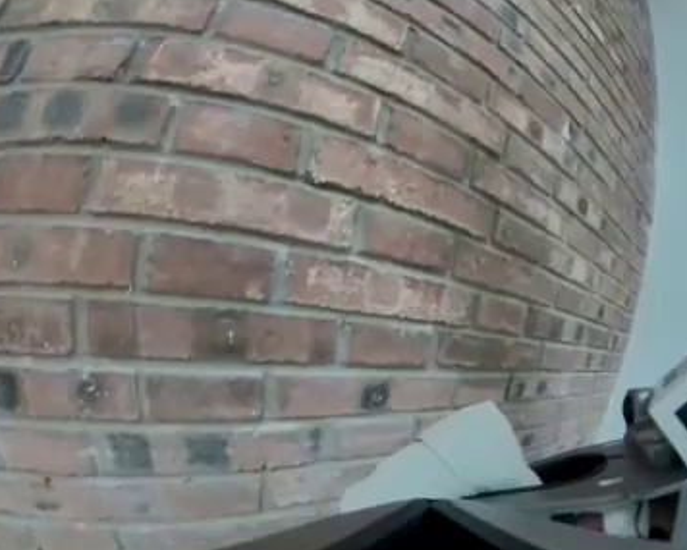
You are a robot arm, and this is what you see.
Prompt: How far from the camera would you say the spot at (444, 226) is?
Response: Roughly 13.2 inches from the viewpoint.

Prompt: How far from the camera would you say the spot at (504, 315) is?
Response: Roughly 14.8 inches from the viewpoint.

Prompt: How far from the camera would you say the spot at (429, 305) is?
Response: Roughly 13.1 inches from the viewpoint.

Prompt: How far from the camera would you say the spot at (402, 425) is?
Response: Roughly 12.9 inches from the viewpoint.

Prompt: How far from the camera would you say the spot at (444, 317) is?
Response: Roughly 13.4 inches from the viewpoint.

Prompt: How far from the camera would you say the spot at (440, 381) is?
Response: Roughly 13.6 inches from the viewpoint.

